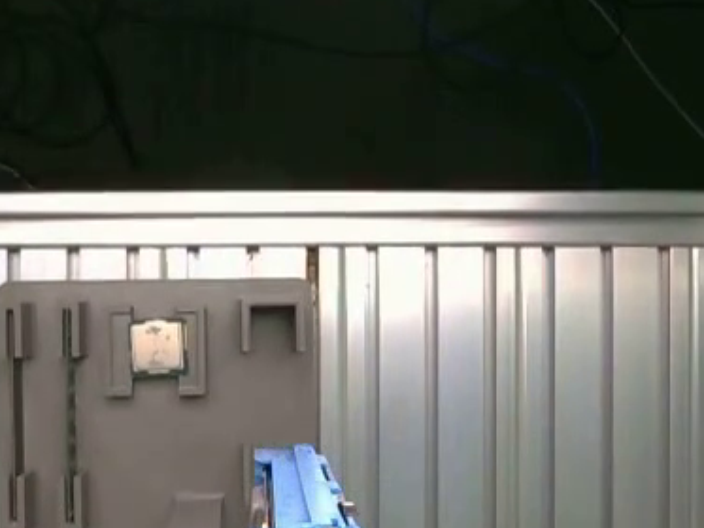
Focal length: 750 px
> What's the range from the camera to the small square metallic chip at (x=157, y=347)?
0.462 m.
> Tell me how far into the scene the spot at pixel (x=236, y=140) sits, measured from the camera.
1.338 m.
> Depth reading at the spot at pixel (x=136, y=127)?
1.317 m.
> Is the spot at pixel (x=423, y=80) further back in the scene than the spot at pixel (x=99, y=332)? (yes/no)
Yes.
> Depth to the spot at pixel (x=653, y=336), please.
0.532 m.
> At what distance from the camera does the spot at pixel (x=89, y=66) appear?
1.316 m.
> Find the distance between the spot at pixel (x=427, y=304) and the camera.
0.512 m.
